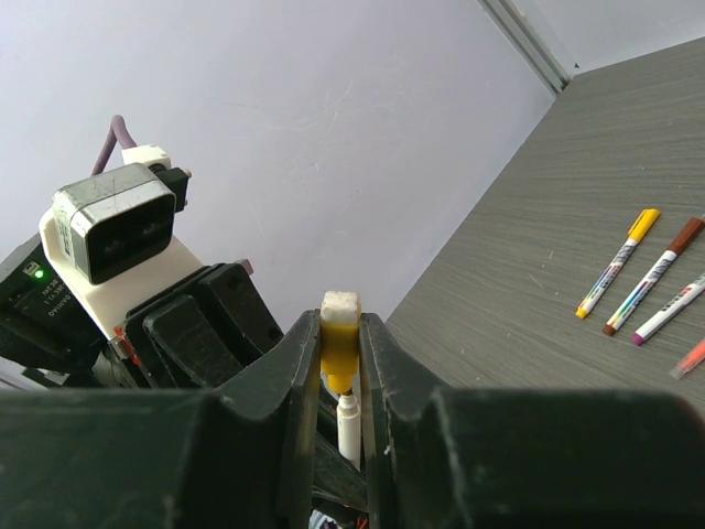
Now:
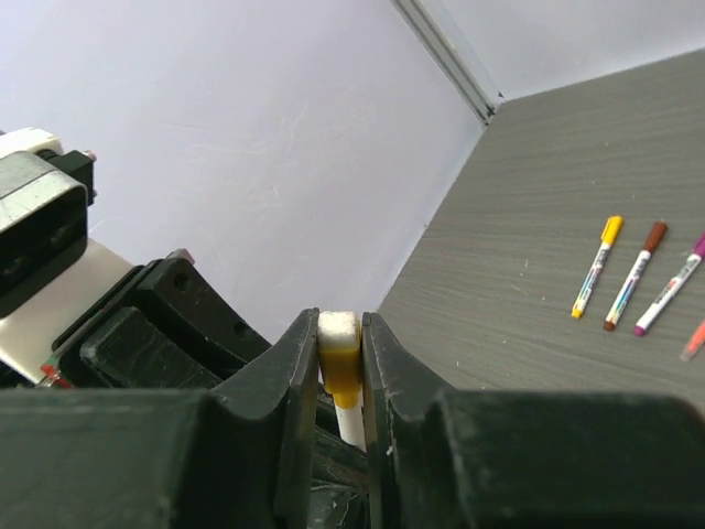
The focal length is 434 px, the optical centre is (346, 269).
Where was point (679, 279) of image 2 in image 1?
[695, 286]
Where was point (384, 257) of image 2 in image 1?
[429, 237]
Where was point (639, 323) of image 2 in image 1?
[639, 331]
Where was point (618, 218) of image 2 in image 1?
[653, 211]
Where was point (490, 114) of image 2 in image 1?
[564, 87]
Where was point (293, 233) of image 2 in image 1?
[333, 208]
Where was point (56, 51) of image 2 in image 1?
[125, 43]
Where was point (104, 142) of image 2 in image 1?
[162, 122]
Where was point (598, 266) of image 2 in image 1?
[617, 263]
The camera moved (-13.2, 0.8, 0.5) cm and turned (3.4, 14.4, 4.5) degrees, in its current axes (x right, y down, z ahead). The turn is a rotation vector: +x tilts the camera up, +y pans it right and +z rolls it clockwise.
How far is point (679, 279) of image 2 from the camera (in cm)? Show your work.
In image 1: (695, 286)
Lens distortion: small
Corrected for the turn = (695, 286) rotated by (-3.4, -14.4, -4.5) degrees = (545, 288)
Shift in x = 545 - 679 = -134 px
Pixels from centre = 545 - 346 = 199 px
Depth = (focal length * move right - pixels from centre * move ahead) / shift = (434 * (-13.2) - 199 * 0.5) / (-134) = (-5728.8 - 99.5) / (-134) = -5828.3 / (-134) = 43.5 cm
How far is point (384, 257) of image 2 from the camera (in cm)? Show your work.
In image 1: (429, 237)
Lens distortion: small
Corrected for the turn = (429, 237) rotated by (-3.4, -14.4, -4.5) degrees = (317, 261)
Shift in x = 317 - 384 = -67 px
Pixels from centre = 317 - 346 = -29 px
Depth = (focal length * move right - pixels from centre * move ahead) / shift = (434 * (-13.2) - (-29) * 0.5) / (-67) = (-5728.8 - (-14.5)) / (-67) = -5714.3 / (-67) = 85.3 cm
